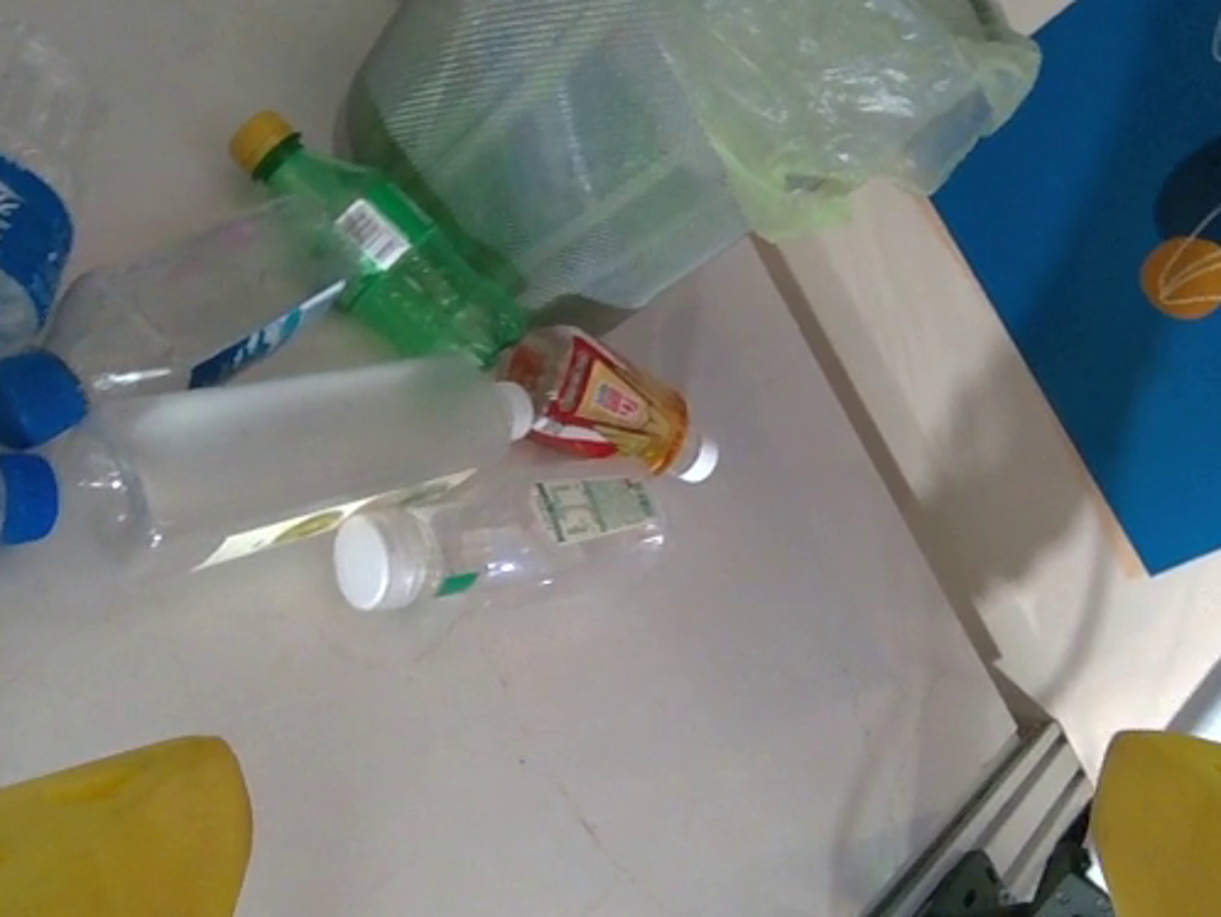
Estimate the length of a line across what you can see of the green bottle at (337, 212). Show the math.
Real size ≈ 15.7 cm
Edge pixels: (246, 121), (489, 364)
Apparent size = √((489 - 246)² + (364 - 121)²) = 344 px
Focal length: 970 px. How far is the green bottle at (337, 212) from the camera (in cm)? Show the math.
Depth = focal length × real size / apparent size = 970 × 15.7 / 344 = 44.3 cm
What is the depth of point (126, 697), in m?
0.328
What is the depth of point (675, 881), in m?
0.449
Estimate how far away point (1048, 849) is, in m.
0.694
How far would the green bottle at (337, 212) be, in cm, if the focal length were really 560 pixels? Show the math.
Depth = focal length × real size / apparent size = 560 × 15.7 / 344 = 25.6 cm
